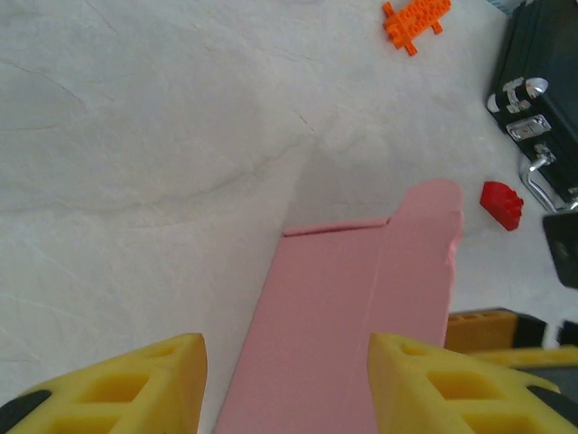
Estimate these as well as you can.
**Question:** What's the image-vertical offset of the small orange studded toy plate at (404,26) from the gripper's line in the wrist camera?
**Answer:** up: 9.0 cm

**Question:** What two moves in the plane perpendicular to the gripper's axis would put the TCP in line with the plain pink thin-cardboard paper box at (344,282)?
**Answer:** right: 3.2 cm and down: 4.3 cm

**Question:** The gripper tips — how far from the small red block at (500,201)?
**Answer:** 39.9 cm

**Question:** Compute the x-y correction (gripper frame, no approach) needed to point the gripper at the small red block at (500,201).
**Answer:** right: 24.8 cm and down: 8.6 cm

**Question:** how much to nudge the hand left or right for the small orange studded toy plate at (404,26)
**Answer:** right: 12.1 cm

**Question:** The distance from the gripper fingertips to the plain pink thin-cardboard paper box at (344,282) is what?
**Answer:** 10.3 cm

